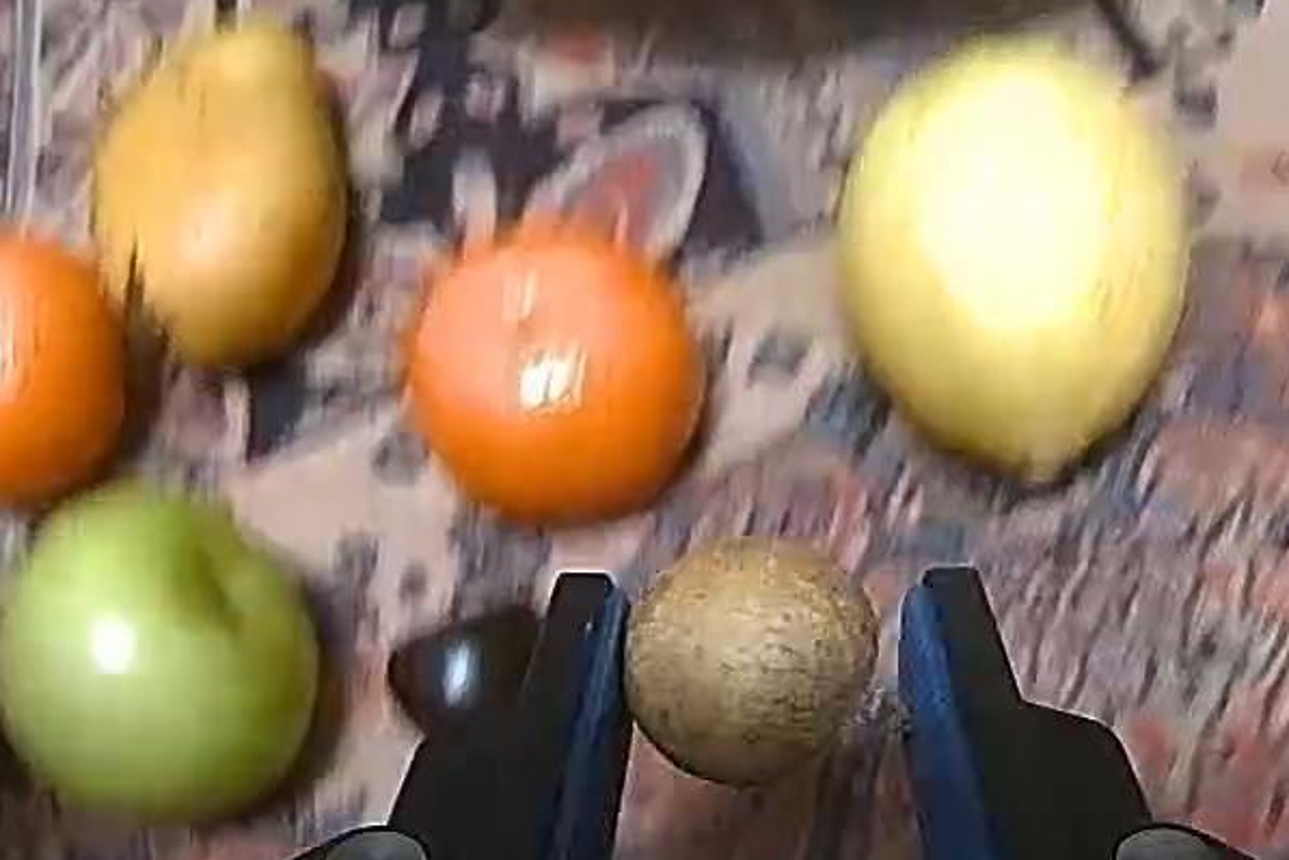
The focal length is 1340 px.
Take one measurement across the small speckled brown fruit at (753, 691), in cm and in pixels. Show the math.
Physical size ≈ 2.2 cm
Opposite edges: (753, 536), (753, 785)
Apparent size = 785 - 536 = 249 px
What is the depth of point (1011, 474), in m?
0.208
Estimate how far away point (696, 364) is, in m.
0.201
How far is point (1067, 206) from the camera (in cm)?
18.1
